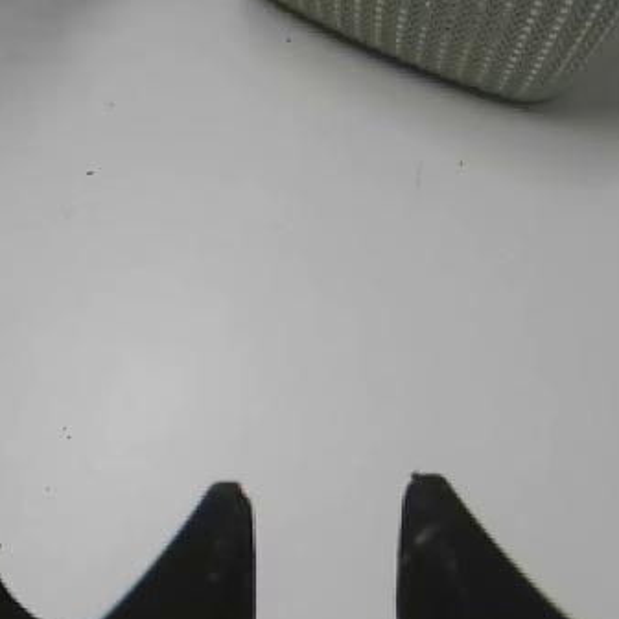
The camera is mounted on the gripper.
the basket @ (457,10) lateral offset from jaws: right 2.3 inches
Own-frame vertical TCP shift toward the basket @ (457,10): up
